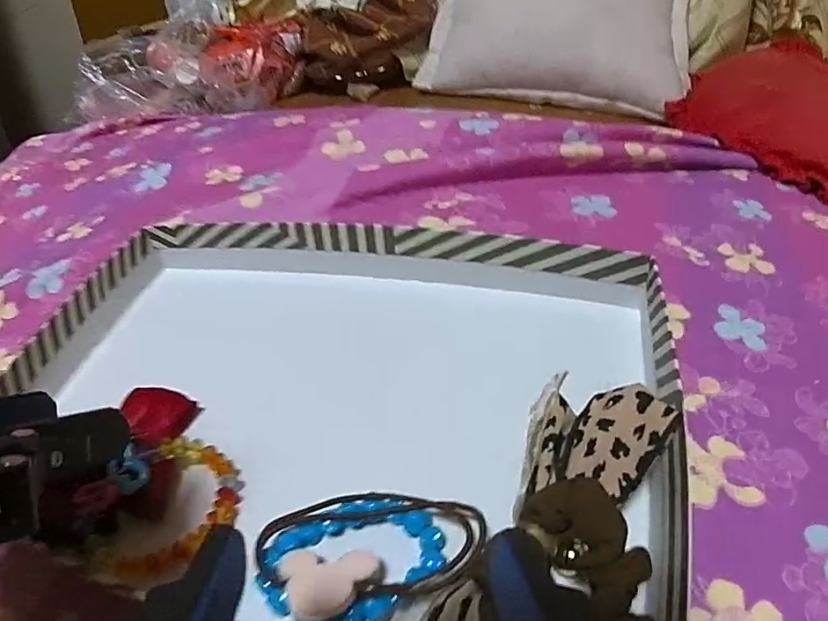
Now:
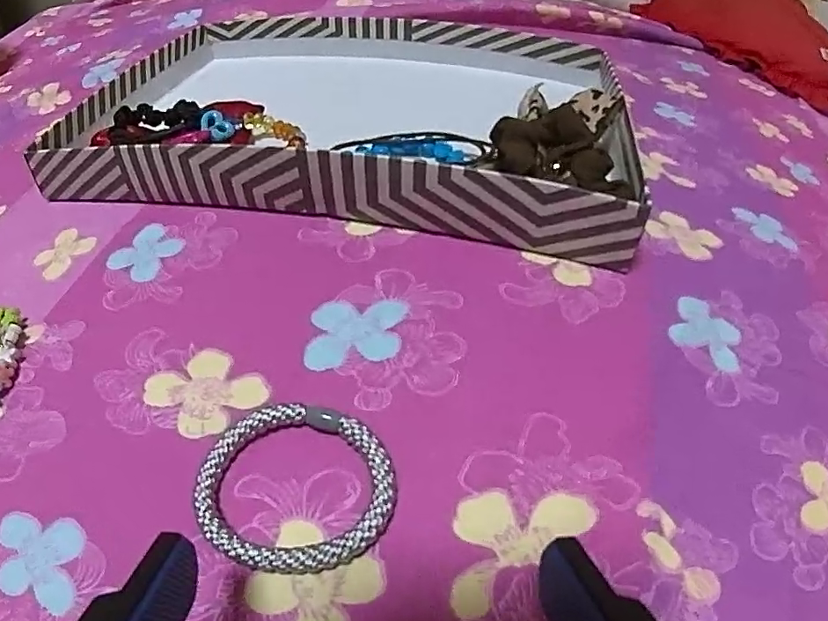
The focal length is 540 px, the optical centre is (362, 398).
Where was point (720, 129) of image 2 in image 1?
[796, 342]
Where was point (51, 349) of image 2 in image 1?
out of view
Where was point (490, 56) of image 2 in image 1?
[501, 273]
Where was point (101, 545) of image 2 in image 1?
out of view
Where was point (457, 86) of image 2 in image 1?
[453, 337]
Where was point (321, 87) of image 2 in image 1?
[276, 347]
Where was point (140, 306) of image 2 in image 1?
out of view
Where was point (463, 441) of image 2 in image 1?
out of view
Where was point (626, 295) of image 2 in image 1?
out of view
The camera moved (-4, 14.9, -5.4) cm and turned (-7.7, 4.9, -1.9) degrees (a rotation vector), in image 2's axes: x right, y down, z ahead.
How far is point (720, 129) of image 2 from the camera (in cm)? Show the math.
In image 1: (796, 342)
Lens distortion: too large to triangulate
Estimated depth ≈ 31.1 cm
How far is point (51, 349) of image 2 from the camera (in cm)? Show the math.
In image 1: out of view, so can't triangulate
Estimated depth ≈ 20.2 cm
